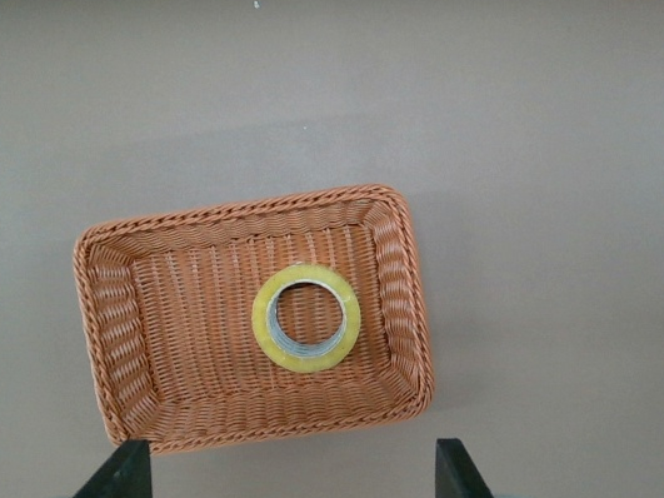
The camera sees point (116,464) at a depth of 128 millimetres.
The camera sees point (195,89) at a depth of 534 millimetres.
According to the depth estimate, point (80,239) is 478 millimetres from the camera.
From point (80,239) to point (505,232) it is 451 millimetres.
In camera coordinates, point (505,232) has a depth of 546 millimetres.
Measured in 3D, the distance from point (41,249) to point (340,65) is 391 millimetres.
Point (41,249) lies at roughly 537 millimetres from the camera.
